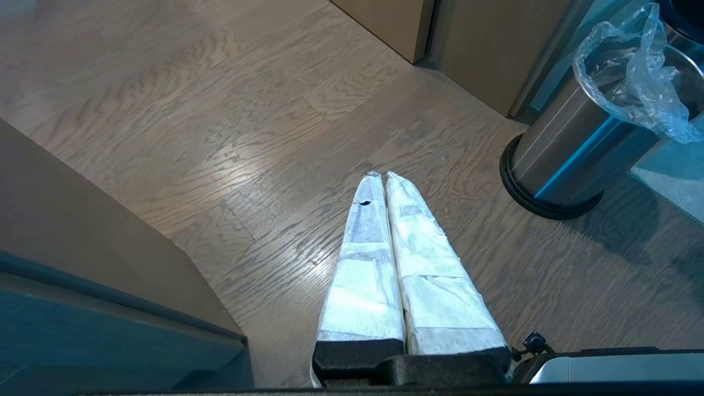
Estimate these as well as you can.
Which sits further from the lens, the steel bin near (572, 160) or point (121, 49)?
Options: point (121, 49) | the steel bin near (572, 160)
point (121, 49)
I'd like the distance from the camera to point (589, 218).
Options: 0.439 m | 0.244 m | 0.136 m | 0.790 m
0.790 m
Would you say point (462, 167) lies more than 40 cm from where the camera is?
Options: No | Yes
Yes
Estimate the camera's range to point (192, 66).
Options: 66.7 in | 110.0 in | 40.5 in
40.5 in
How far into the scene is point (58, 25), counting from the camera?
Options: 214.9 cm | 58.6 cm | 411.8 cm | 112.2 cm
112.2 cm
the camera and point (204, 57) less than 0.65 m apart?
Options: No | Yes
No
